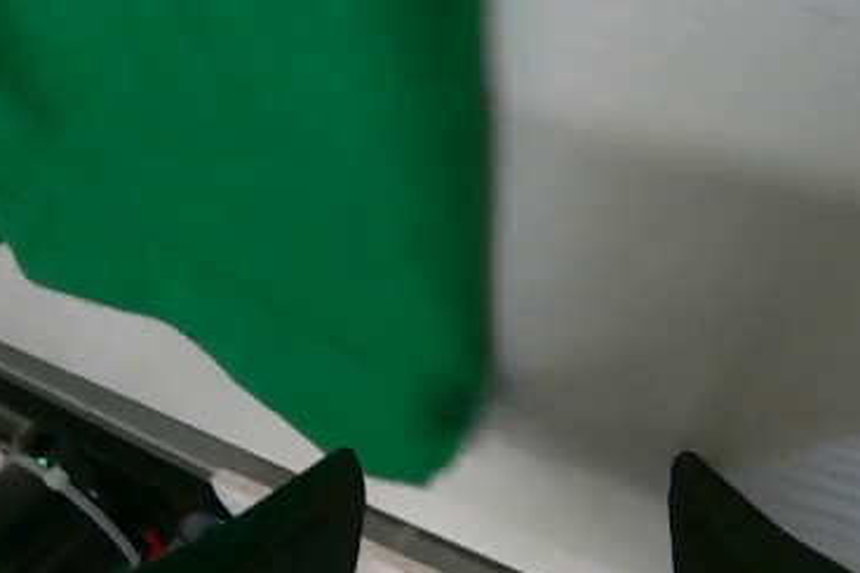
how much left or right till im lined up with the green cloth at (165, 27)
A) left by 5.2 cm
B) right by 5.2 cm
A
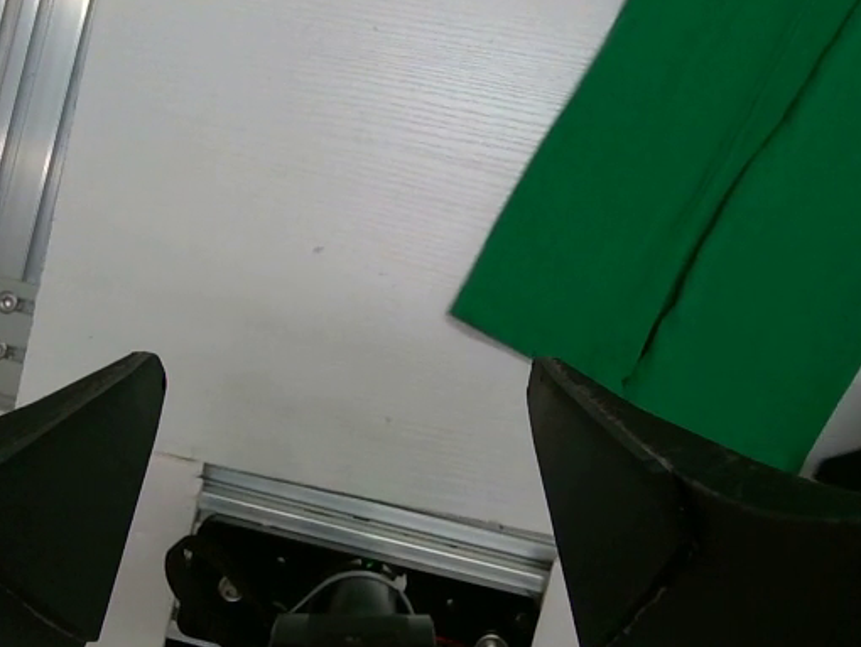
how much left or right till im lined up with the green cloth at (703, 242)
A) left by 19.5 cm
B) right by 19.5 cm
B
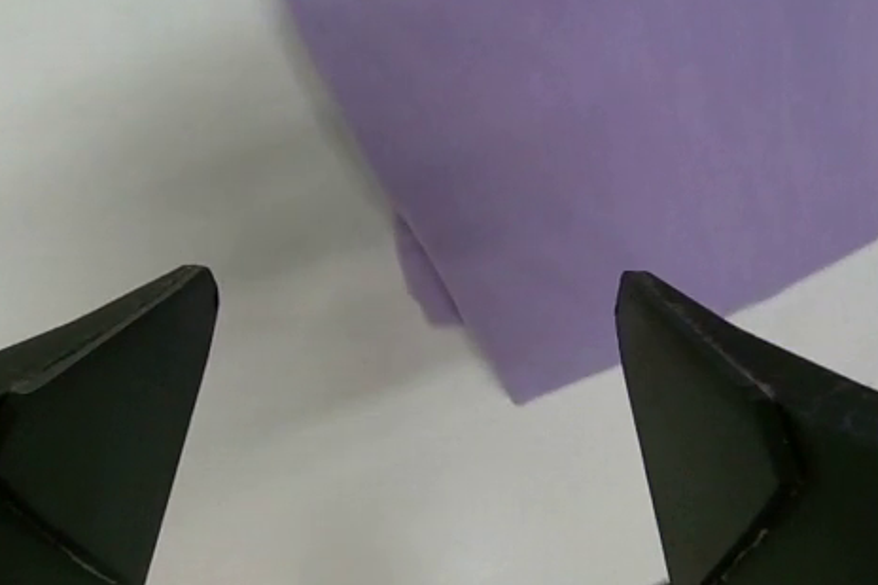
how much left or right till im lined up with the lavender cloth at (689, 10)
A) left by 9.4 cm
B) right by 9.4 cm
B
